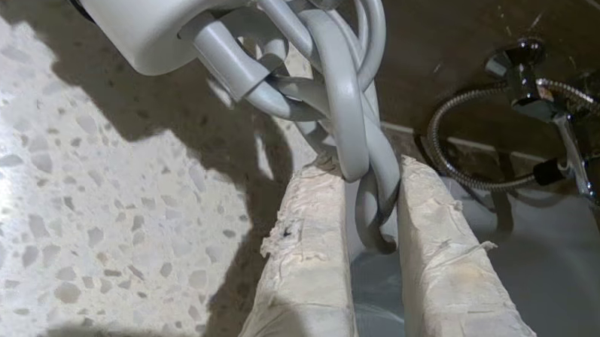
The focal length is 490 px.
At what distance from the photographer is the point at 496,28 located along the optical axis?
0.47 meters

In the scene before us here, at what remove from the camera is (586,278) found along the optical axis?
0.72 metres

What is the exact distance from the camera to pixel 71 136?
0.13 metres

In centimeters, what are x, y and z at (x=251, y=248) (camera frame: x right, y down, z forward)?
(-1.5, 2.5, 15.1)

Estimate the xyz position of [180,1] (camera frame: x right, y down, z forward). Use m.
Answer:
(-0.024, -0.034, 0.102)

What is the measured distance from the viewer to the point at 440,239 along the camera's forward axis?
0.10 m

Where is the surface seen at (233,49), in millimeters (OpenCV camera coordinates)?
(-14, -26, 110)

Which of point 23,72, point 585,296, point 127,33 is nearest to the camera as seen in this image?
point 127,33

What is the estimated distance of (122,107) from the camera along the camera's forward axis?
0.473 ft

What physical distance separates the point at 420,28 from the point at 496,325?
418 mm

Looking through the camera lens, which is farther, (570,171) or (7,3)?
(570,171)

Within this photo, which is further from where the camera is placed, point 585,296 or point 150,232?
point 585,296

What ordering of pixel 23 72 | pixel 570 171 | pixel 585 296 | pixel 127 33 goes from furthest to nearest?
1. pixel 585 296
2. pixel 570 171
3. pixel 23 72
4. pixel 127 33

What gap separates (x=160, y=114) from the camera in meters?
0.15

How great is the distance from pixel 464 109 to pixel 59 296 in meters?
0.57

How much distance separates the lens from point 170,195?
142 mm

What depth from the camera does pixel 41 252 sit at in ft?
0.39

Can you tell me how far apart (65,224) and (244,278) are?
51mm

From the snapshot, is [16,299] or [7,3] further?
[7,3]

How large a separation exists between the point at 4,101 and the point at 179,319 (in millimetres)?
71

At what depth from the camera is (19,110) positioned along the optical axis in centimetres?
12.9
